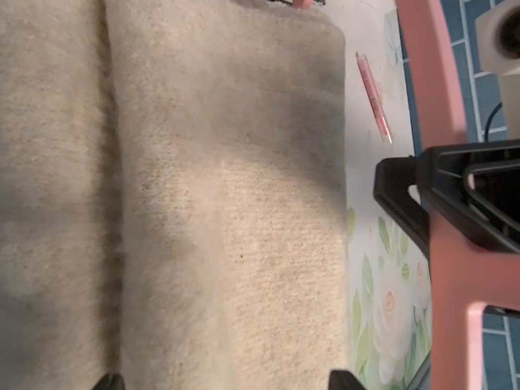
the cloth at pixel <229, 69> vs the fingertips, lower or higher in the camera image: higher
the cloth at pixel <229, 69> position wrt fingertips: right: 0.1cm; up: 5.7cm; forward: 10.7cm
